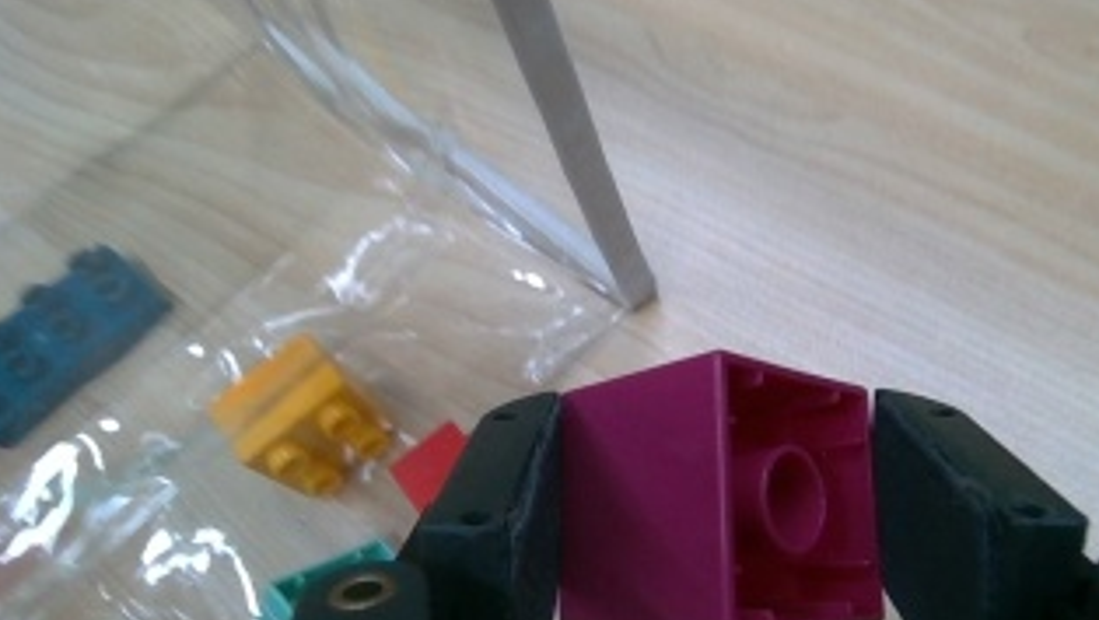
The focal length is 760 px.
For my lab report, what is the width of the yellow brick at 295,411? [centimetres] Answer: I'd say 3.1 cm.
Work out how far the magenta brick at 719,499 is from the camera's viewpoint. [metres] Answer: Maybe 0.086 m.
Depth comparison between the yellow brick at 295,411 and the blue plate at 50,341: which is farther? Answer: The blue plate is deeper.
